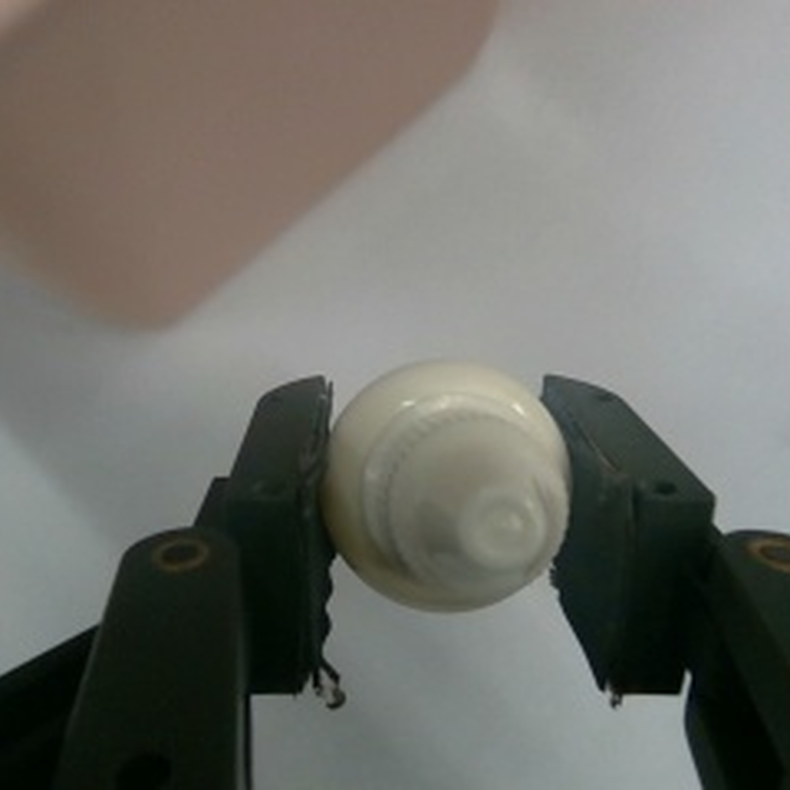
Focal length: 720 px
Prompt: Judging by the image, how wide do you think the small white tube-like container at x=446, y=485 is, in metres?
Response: 0.028 m

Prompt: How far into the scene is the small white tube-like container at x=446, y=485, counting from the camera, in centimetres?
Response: 7.9 cm

